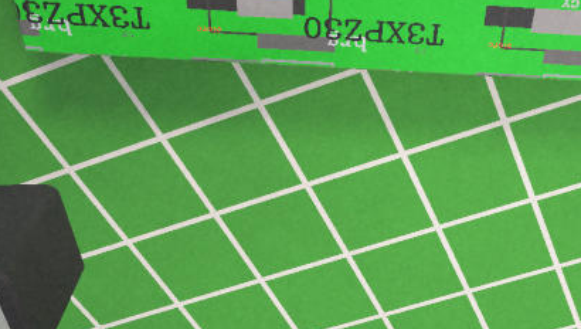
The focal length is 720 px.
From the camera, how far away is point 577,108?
202 mm

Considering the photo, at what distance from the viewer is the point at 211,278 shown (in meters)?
0.259

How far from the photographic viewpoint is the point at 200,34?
6.78 inches

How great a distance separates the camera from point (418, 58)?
0.169 meters

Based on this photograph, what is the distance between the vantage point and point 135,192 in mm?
238
